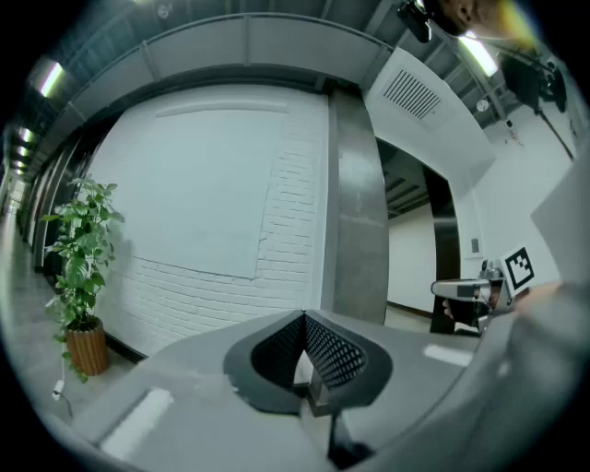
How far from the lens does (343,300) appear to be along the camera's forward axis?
72.5cm

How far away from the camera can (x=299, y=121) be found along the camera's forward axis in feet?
3.768

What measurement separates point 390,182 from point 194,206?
9.329 ft

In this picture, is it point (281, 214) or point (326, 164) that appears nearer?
point (281, 214)

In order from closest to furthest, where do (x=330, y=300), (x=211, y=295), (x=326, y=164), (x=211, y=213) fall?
1. (x=330, y=300)
2. (x=211, y=295)
3. (x=211, y=213)
4. (x=326, y=164)

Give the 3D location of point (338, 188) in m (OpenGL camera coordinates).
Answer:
(0.265, 0.305, -0.833)

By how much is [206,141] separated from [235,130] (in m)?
0.289

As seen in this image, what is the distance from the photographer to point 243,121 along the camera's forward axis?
106.9cm

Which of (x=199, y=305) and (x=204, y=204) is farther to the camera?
(x=204, y=204)

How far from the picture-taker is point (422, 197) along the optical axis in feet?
6.560

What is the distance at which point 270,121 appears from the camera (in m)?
1.106

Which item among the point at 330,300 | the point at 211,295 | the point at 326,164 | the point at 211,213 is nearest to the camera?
the point at 330,300

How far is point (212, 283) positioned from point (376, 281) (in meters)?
1.074

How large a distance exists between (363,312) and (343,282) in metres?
0.240

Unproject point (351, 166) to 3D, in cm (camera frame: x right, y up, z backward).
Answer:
(38.4, 49.3, -87.7)

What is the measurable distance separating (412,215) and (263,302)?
2.975 meters

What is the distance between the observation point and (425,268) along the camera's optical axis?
179.4cm

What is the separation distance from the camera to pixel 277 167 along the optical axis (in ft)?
3.389

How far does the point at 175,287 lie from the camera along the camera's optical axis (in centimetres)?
79.2

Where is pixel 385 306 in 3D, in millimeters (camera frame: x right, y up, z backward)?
(576, -454, -756)

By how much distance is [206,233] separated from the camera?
0.884 meters

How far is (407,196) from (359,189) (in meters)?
2.253
